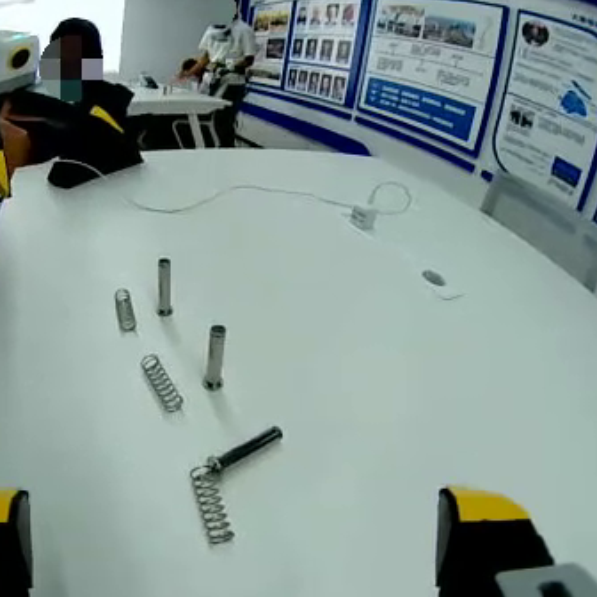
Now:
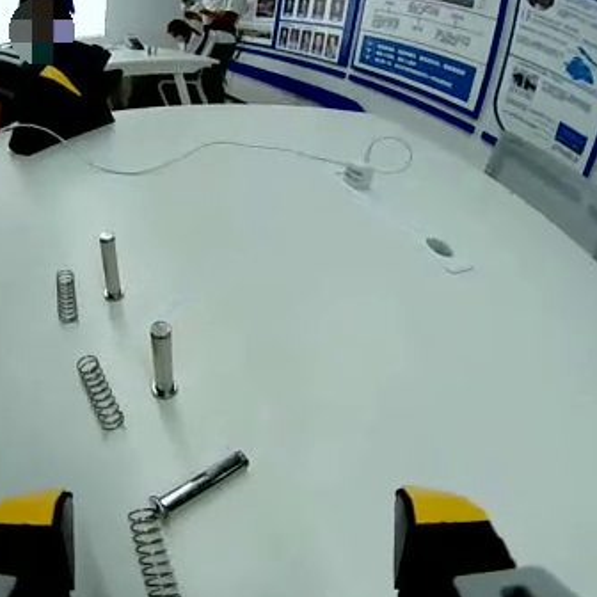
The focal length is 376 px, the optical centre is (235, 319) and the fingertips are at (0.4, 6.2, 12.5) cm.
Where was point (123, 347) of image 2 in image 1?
[176, 350]
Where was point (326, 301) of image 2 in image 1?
[339, 321]
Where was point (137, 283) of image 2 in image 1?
[183, 303]
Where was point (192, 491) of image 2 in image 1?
[241, 453]
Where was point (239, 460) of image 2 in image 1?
[275, 431]
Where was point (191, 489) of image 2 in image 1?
[239, 452]
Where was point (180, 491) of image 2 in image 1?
[231, 453]
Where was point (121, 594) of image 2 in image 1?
[183, 535]
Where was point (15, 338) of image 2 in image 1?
[80, 343]
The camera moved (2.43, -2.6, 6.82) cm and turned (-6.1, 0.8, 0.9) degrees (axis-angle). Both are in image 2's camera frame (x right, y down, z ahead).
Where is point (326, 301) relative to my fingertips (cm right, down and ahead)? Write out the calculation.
Same point in image 1: (339, 321)
Lens distortion: small
With the camera's turn undone = (339, 321) rotated by (6.1, -0.8, -0.9) degrees = (334, 279)
Parallax in y = 279 − 301 = -22 px
Pixels from centre = 279 − 319 = -40 px
Depth = (focal length × move down − pixels from centre × move ahead) ÷ parallax = (376 × (-2.6) − (-40) × 6.82) ÷ (-22) = (-977.6 − (-272.8)) ÷ (-22) = -704.8 ÷ (-22) = 32.0 cm
Right of the camera ≈ 7.9 cm
Down from the camera ≈ -1.6 cm
Offset = (right, down, depth) − fingertips = (7.9, -1.6, 32.0) − (0.4, 6.2, 12.5) = (7.5, -7.8, 19.5) cm
If I closed now, would that point be between the fingertips? no
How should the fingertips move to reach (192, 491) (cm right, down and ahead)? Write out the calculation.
Same point in image 1: (241, 453)
Lens distortion: large, but it mostly cancels out here
With the camera's turn undone = (241, 453) rotated by (6.1, -0.8, -0.9) degrees = (237, 409)
Parallax in y = 409 − 491 = -82 px
Pixels from centre = 409 − 319 = 90 px
Depth = (focal length × move down − pixels from centre × move ahead) ÷ parallax = (376 × (-2.6) − 90 × 6.82) ÷ (-82) = (-977.6 − 613.8) ÷ (-82) = -1591.4 ÷ (-82) = 19.4 cm
Right of the camera ≈ -2.4 cm
Down from the camera ≈ 9.6 cm
Offset = (right, down, depth) − fingertips = (-2.4, 9.6, 19.4) − (0.4, 6.2, 12.5) = (-2.8, 3.4, 6.9) cm
If I closed now, would that point be between the fingertips? no
